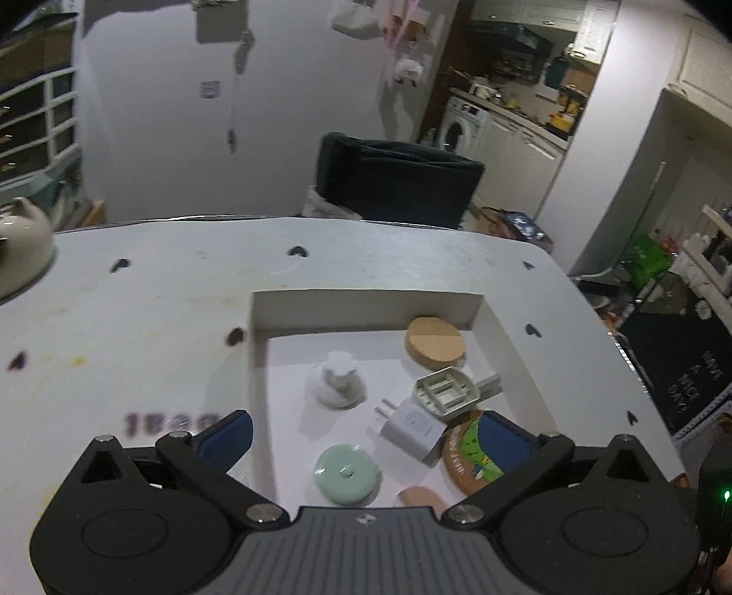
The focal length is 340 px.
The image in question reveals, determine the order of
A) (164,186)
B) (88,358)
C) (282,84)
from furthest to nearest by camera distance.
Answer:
(164,186) > (282,84) > (88,358)

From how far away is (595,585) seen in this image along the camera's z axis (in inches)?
1.34

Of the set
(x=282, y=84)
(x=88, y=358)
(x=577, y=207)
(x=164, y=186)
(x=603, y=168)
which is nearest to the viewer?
(x=88, y=358)

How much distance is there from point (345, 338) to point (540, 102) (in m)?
2.857

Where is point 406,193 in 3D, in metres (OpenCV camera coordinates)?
(0.089, -0.298, 0.679)

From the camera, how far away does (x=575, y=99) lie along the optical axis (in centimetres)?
139.2

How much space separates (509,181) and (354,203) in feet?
5.849

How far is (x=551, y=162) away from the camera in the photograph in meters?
1.577

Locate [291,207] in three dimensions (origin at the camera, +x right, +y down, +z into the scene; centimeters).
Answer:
(-25.0, -43.1, 108.4)

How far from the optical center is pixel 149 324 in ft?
1.048

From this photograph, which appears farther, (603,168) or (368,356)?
(603,168)

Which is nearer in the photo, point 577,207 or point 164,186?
point 164,186

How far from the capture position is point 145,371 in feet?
0.927

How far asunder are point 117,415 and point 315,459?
7.38 inches

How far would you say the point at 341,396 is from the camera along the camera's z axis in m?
0.303

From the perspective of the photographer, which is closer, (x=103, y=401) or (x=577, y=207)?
(x=103, y=401)

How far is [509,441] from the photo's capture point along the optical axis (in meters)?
0.111

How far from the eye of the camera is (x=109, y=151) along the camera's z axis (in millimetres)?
745

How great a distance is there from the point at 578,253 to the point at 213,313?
175.9cm

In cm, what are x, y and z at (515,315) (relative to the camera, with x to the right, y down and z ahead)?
(21.9, -2.8, 46.5)

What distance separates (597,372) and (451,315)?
10.11 inches

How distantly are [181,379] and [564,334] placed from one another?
514 mm

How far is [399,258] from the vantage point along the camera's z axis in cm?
49.1
